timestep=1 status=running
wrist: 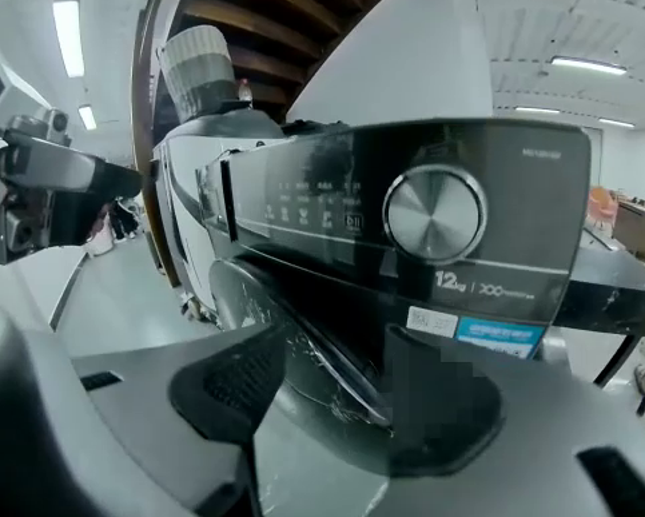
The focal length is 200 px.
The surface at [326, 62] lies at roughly 126.4 centimeters from the camera.
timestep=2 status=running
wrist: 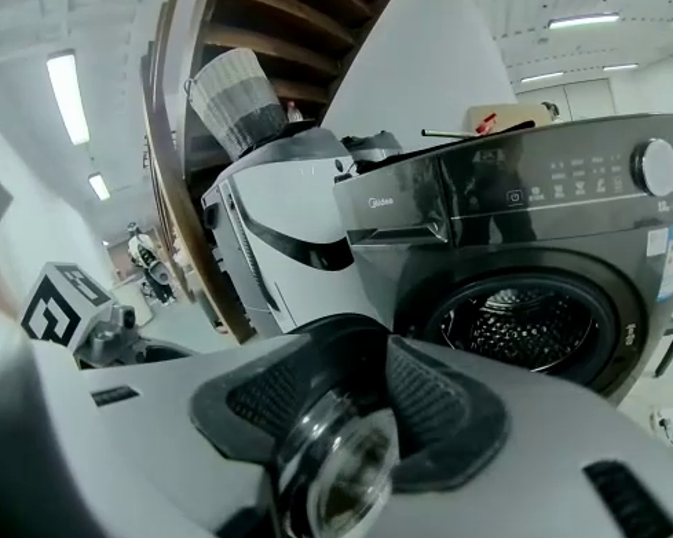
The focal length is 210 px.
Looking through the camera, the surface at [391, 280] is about 38.9 centimeters away.
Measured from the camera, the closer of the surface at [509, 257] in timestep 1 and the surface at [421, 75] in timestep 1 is the surface at [509, 257] in timestep 1.
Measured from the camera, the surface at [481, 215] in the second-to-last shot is 9.5 centimeters away.
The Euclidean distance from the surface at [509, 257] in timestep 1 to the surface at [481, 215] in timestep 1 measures 3.8 centimeters.
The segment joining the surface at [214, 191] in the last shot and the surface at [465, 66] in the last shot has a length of 182.4 centimeters.
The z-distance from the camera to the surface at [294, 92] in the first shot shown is 155.4 centimeters.
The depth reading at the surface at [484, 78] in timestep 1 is 103.6 centimeters.
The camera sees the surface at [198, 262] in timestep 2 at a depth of 135.1 centimeters.
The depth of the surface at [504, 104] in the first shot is 291.1 centimeters.
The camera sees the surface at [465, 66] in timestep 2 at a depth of 89.3 centimeters.
